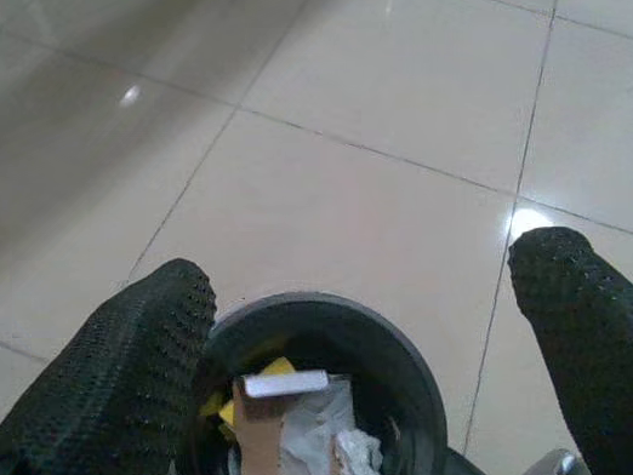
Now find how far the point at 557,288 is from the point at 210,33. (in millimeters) 1066
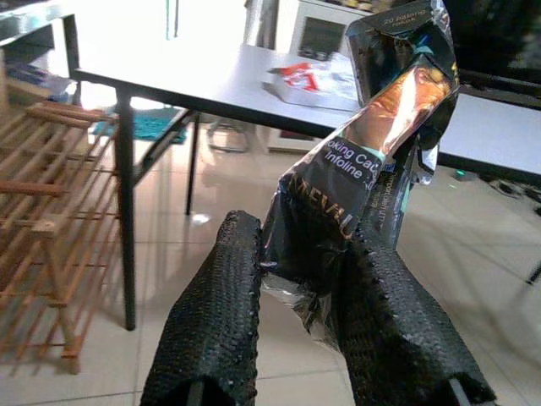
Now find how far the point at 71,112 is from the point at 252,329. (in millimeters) 1095
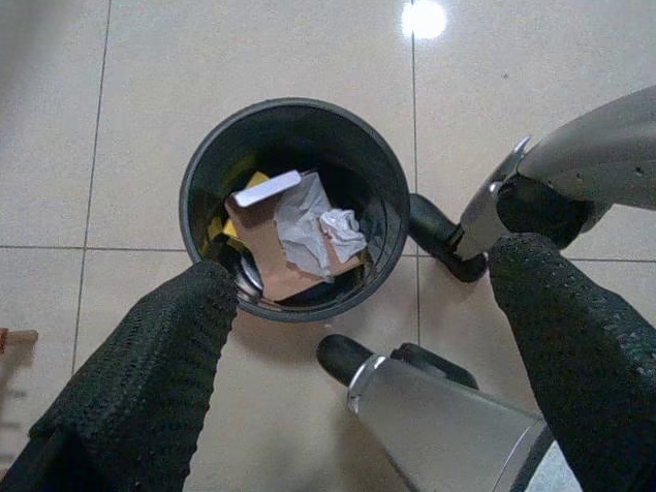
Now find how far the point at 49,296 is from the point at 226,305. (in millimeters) 697
